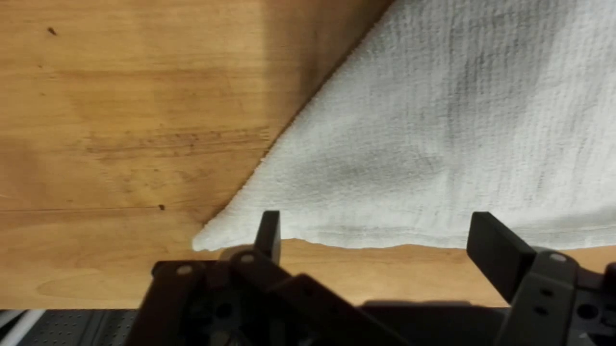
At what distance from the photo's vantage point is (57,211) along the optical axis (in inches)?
11.49

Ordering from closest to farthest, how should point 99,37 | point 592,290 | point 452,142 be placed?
point 592,290 < point 99,37 < point 452,142

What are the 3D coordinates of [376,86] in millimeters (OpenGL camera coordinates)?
(40, 55, -216)

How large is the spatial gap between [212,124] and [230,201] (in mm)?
68

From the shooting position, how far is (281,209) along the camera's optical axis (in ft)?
0.906

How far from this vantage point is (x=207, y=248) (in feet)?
0.998

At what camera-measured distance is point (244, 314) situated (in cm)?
11.6

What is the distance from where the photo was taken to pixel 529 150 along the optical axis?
238 millimetres

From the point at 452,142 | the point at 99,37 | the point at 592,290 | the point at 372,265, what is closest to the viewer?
the point at 592,290

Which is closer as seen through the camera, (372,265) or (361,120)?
(361,120)

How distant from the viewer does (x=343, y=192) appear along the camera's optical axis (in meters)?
0.266

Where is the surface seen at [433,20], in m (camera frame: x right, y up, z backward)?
(0.067, 0.086, -0.194)

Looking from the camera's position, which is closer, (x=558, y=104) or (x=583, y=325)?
(x=583, y=325)

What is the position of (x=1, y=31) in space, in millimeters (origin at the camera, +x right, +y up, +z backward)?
(-183, 86, -210)

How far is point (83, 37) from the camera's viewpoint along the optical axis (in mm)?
209

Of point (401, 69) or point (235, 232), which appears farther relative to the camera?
point (235, 232)

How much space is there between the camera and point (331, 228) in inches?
11.29

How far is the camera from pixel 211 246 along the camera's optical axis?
0.301 m

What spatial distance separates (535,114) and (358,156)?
114 millimetres

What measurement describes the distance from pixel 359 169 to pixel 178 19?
14.9 centimetres

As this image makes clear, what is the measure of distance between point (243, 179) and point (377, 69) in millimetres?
126

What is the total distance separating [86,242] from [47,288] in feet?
0.313

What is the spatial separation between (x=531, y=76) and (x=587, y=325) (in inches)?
5.96
